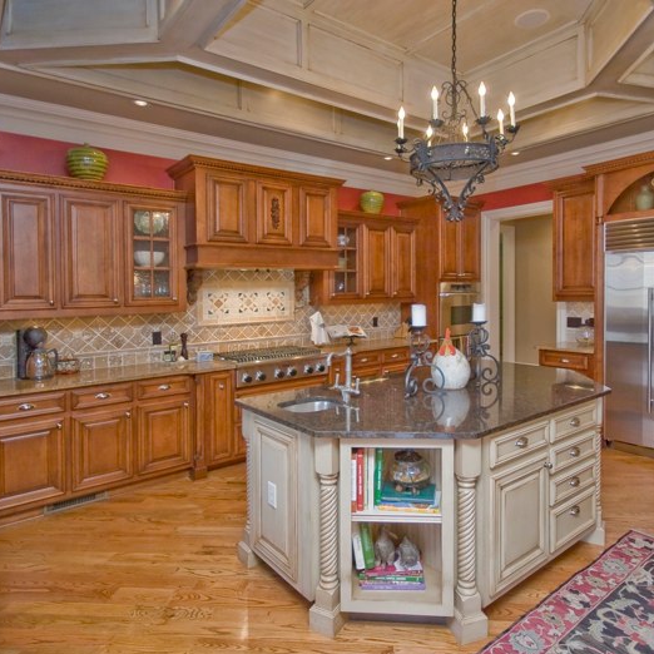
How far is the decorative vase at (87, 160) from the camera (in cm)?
369.3
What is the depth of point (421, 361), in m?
2.94
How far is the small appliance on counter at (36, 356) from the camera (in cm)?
355.7
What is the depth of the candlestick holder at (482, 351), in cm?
306.0
